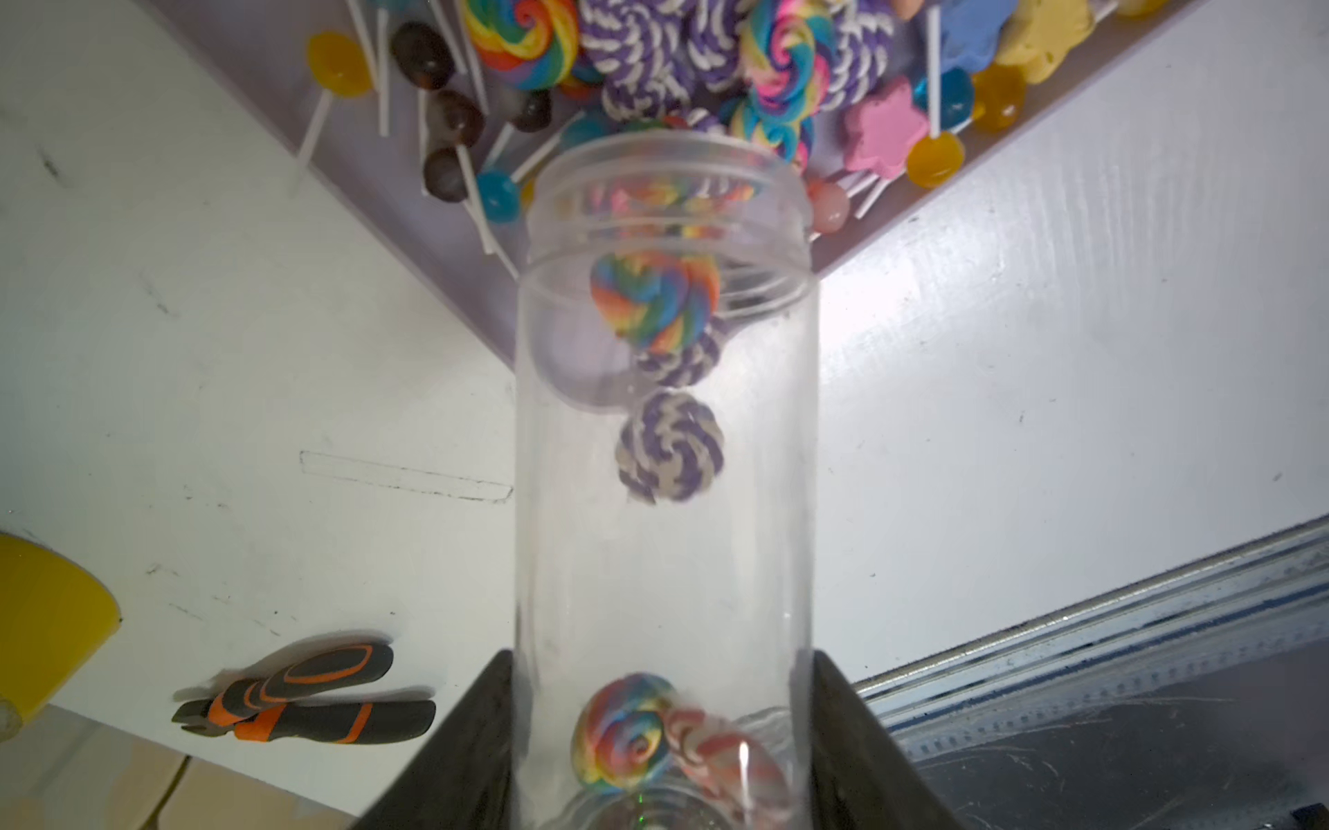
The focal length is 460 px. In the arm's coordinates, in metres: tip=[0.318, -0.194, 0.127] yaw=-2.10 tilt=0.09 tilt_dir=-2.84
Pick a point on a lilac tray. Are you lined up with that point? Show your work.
Lilac tray: pixel (246, 39)
Where the gripper would land: (643, 395)
Offset right in the image ≈ -0.106 m
Offset up in the image ≈ 0.112 m
Image right, in the arm's axes = (cos(yaw), sin(yaw)) = (cos(-2.10), sin(-2.10)) = (-0.505, -0.863)
Image up, in the arm's axes = (-sin(yaw), cos(yaw)) = (0.863, -0.505)
Move = offset right · image right + offset up · image up = -0.106 · (-0.505, -0.863) + 0.112 · (0.863, -0.505) = (0.150, 0.035) m
New position = tip + move = (0.318, -0.194) + (0.150, 0.035) = (0.468, -0.159) m
Length of the move = √(0.150² + 0.035²) = 0.154 m
Lined up (within 0.02 m)? 0.154 ≥ 0.02, so no
